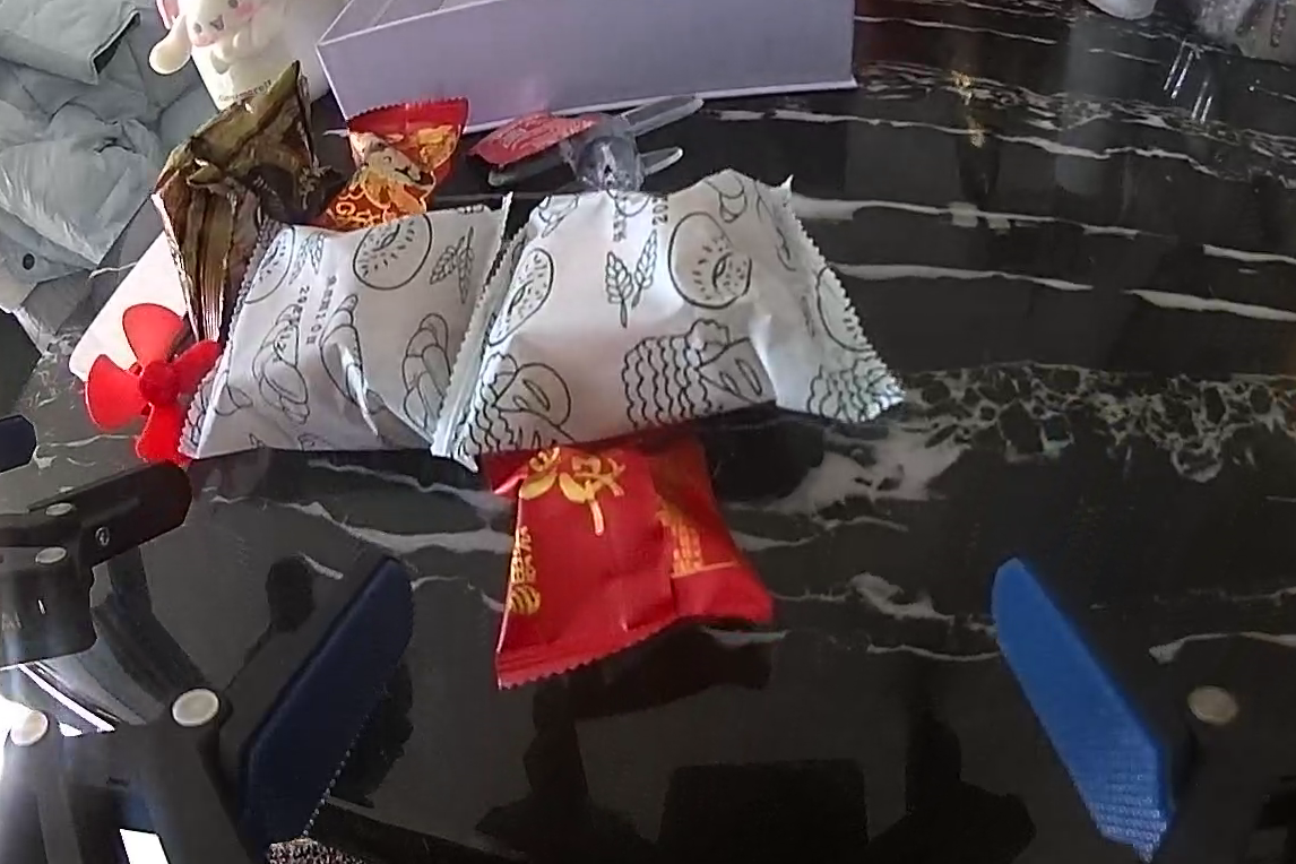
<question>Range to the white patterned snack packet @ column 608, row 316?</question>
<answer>15 cm.</answer>
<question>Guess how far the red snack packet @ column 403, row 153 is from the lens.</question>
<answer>24 cm.</answer>
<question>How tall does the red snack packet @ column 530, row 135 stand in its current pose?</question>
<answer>3 cm.</answer>
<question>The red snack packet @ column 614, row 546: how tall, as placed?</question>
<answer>3 cm.</answer>
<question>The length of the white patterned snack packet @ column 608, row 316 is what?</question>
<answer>10 cm.</answer>
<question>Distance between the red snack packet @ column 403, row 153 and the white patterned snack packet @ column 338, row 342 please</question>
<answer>11 cm.</answer>
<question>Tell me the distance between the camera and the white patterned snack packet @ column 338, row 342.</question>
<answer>16 cm.</answer>
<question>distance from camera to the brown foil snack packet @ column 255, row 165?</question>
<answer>20 cm.</answer>
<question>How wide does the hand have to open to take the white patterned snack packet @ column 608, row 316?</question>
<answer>6 cm.</answer>
